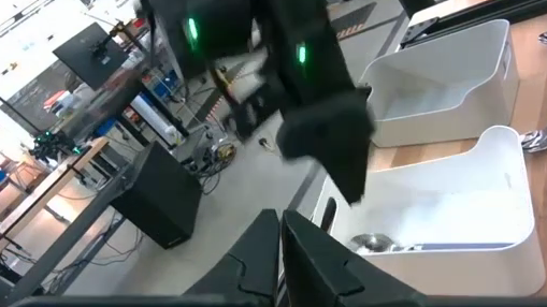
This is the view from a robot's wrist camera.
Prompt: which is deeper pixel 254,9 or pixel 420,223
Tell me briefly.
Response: pixel 420,223

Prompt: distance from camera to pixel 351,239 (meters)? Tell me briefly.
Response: It's roughly 0.411 m from the lens.

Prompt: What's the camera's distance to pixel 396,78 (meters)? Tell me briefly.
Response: 0.580 m from the camera.

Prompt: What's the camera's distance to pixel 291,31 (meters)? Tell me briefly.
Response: Close to 0.260 m.

